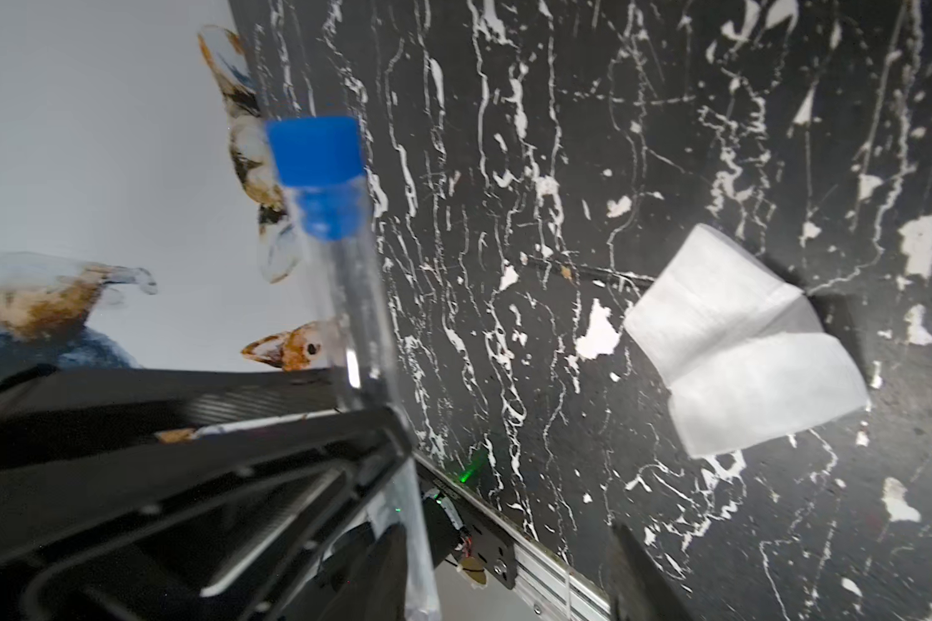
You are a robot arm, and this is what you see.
depth from camera for the white wipe
Use inches. Digits only.
=> 7.3
How wide is the white wipe where the fingers would close on it, in inches? Digits only.
=> 3.1
